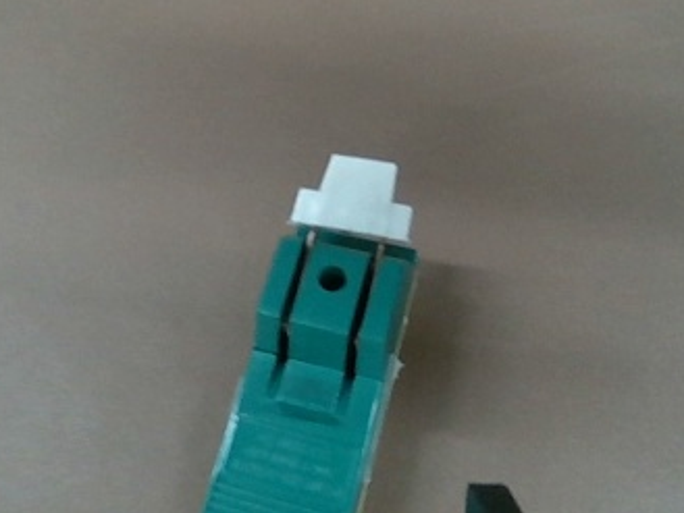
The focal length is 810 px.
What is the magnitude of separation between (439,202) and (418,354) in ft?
0.21

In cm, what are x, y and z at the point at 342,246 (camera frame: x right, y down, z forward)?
(0.0, -0.4, 26.0)

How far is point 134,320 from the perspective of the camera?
299 millimetres

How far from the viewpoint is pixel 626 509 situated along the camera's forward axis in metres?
0.26

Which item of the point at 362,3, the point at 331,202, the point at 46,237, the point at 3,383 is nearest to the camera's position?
the point at 331,202

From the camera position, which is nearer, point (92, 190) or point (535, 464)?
point (535, 464)

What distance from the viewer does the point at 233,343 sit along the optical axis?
29.3 cm

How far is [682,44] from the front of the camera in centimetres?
35.0

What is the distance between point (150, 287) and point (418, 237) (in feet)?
0.34

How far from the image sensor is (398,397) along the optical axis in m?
0.28

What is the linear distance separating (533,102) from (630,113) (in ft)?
0.13

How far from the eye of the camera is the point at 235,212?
1.046 ft

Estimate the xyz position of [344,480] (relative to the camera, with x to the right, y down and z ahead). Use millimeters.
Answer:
(0, 65, 238)

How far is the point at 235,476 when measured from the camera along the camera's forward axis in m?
0.24

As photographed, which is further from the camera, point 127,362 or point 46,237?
point 46,237

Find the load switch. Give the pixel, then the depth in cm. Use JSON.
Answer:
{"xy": [319, 403], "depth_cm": 24.4}

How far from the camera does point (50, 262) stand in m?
0.31

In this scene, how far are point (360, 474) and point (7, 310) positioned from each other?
15.4 centimetres
